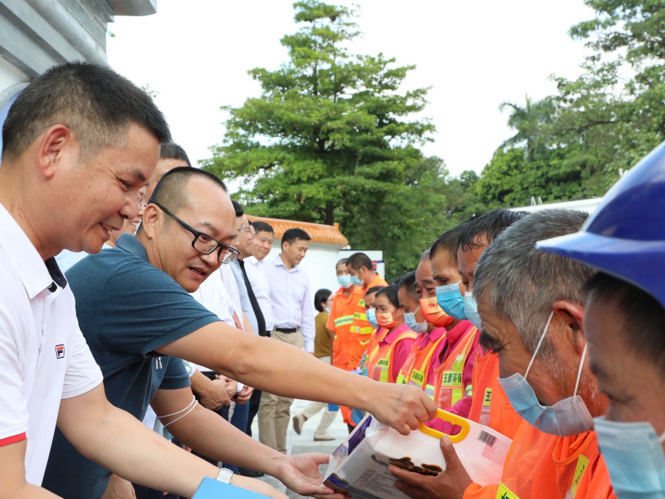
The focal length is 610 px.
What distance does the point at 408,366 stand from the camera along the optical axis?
4787mm

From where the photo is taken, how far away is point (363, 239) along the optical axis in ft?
96.7

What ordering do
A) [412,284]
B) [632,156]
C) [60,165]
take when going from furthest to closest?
[632,156], [412,284], [60,165]

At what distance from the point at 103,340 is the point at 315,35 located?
29.1 m

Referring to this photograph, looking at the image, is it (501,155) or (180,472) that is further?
(501,155)

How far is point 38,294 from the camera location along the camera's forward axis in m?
1.68

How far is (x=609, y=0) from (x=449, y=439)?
2102cm

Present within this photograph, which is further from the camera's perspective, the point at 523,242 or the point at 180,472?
the point at 180,472

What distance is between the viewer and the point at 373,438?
211cm

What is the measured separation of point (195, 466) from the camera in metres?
2.10

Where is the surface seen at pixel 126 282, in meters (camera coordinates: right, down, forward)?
(-0.78, 0.13, 2.29)

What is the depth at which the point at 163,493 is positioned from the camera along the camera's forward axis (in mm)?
3250

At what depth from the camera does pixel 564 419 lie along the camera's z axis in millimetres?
1626

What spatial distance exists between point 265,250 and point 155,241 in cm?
484

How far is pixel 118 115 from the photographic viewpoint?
1807 mm

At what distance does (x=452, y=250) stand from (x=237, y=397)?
199cm

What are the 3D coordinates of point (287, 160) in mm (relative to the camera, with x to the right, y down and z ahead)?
(-2014, -3991, 27101)

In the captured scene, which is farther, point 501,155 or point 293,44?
point 501,155

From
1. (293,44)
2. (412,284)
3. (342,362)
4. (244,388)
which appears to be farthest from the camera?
(293,44)

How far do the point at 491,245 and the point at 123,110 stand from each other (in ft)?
3.88

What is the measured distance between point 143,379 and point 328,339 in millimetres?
8586

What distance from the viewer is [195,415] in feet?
9.38

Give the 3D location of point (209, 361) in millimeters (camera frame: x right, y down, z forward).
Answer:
(-437, 398, 2153)
